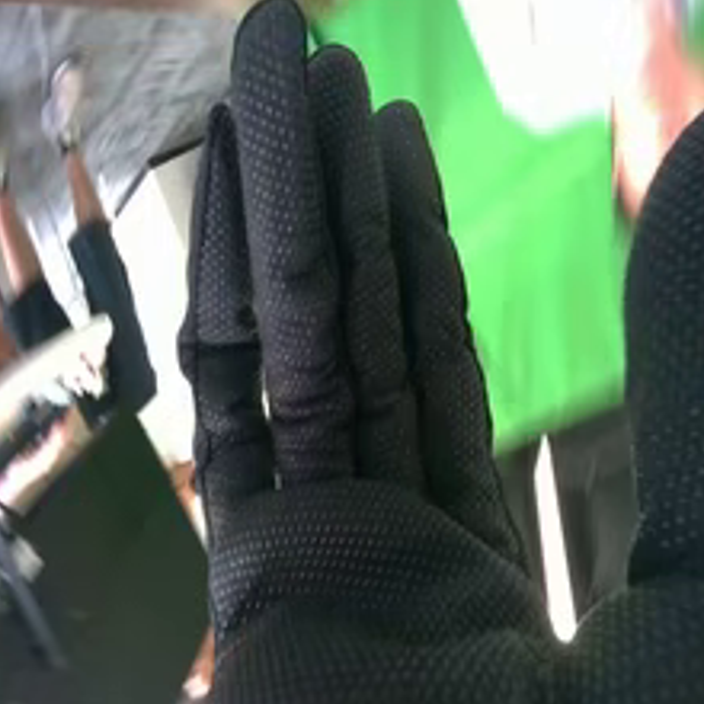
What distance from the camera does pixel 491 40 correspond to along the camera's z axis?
779 mm

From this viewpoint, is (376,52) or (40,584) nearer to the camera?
(40,584)

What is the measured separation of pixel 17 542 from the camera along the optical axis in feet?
1.942

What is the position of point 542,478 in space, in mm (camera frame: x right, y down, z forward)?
(1229, 460, 2325)

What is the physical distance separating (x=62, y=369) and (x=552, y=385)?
1441 millimetres

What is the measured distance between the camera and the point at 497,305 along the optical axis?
132.8 centimetres

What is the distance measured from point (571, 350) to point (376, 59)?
910mm

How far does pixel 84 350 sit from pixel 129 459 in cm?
19.4

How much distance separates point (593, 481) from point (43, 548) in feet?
8.784

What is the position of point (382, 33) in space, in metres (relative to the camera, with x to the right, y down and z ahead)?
(0.104, -0.619, 1.241)

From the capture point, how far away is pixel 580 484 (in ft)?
7.602

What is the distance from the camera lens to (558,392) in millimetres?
1343

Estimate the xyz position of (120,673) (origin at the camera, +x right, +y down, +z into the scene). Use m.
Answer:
(-0.429, 0.334, 0.664)

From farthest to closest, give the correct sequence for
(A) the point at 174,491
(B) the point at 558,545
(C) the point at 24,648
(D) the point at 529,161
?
(B) the point at 558,545, (D) the point at 529,161, (A) the point at 174,491, (C) the point at 24,648

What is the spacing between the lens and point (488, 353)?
1.393 metres

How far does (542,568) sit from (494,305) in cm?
127.4

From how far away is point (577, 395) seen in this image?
1.323 meters

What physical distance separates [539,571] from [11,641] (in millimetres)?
2316

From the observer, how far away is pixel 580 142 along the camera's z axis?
1.133 meters

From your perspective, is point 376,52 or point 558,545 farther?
point 558,545

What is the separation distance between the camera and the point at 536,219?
121.6 cm

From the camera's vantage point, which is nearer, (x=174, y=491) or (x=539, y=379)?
(x=174, y=491)

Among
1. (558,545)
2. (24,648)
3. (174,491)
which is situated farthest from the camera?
(558,545)
